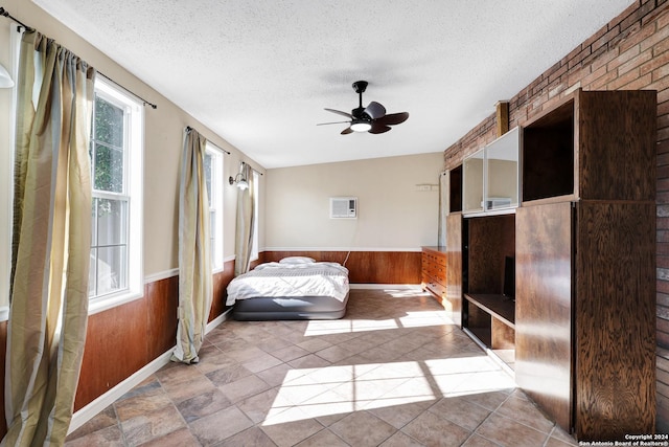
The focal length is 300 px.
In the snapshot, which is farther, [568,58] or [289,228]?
[289,228]

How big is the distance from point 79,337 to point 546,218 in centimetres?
315

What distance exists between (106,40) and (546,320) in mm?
3650

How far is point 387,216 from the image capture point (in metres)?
6.34

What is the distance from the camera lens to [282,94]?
3.04 m

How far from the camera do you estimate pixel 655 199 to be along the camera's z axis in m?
1.84

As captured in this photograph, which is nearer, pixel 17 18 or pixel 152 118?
pixel 17 18

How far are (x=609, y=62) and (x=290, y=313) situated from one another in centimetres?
416

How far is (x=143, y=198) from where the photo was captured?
2.64 metres

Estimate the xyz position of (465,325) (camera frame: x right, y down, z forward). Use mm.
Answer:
(1664, 1286, 3799)

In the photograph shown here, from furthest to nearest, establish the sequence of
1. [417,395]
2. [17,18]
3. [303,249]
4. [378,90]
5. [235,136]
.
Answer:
[303,249], [235,136], [378,90], [417,395], [17,18]

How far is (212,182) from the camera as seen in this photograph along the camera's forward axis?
4.23 meters

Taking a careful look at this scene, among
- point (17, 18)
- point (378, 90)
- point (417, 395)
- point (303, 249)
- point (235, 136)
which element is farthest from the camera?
point (303, 249)

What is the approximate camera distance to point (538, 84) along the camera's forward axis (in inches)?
118

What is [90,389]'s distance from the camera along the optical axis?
6.95ft

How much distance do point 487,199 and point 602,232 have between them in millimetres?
1221

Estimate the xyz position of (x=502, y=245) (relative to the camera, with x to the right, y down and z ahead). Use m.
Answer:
(2.02, 0.26, 3.61)

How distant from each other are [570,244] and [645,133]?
0.80 meters

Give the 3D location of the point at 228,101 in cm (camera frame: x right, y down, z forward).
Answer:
(-111, -128, 312)

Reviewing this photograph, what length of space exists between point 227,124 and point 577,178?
11.7ft

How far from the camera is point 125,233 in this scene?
2594 mm

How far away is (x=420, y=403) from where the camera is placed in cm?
227

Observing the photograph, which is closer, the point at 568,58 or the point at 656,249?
the point at 656,249
